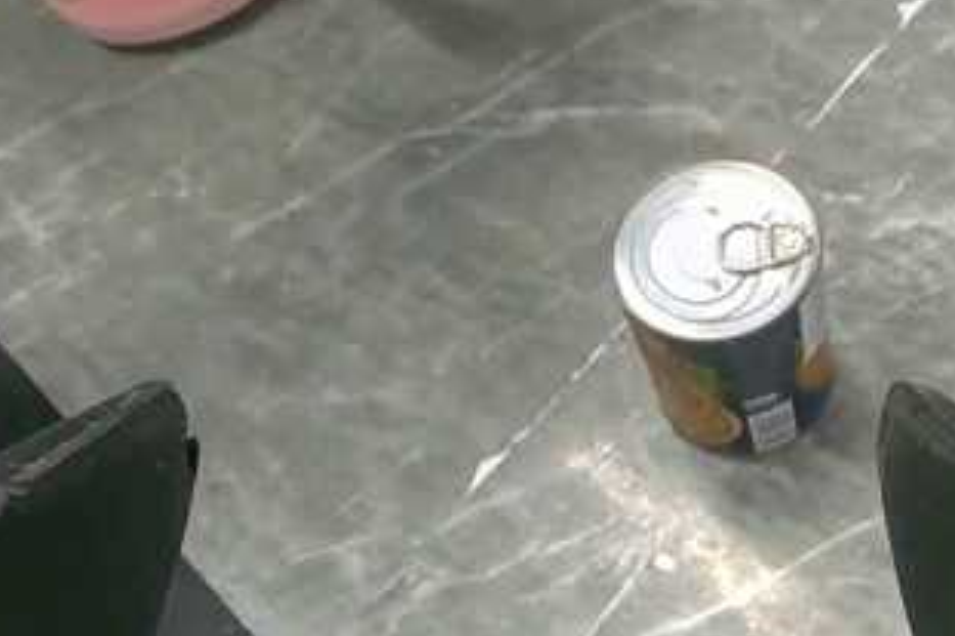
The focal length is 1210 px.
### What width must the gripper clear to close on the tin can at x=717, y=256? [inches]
2.6 in

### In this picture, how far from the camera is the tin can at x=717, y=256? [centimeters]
41.7 cm

